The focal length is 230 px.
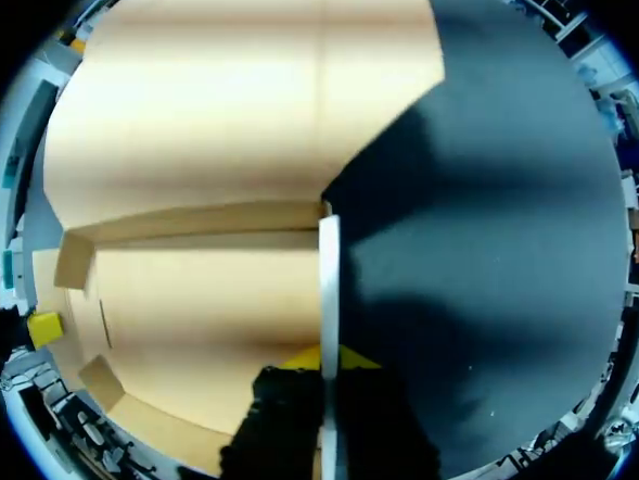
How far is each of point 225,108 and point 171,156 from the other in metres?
0.045

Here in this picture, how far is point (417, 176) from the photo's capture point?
10.7 centimetres

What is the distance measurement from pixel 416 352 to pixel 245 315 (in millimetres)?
92

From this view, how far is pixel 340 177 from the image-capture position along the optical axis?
0.109 m

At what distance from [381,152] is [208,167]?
0.095m

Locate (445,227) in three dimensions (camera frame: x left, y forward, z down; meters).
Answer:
(-0.065, 0.105, -0.007)

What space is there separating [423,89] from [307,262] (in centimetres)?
12.7

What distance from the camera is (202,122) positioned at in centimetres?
11.6

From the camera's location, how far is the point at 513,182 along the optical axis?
0.103 m

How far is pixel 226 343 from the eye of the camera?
10.6 cm

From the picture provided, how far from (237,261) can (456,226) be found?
11.6cm

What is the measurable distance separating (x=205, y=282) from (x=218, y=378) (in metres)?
0.058

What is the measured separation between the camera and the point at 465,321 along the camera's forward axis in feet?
0.332

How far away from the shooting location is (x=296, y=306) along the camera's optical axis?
0.355 ft

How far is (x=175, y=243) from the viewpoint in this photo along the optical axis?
0.117m

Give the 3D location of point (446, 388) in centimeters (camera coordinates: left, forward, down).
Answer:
(-7.7, 10.0, 8.8)

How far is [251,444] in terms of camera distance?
40 millimetres

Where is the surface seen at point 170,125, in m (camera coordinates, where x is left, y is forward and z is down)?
(0.103, 0.118, -0.082)
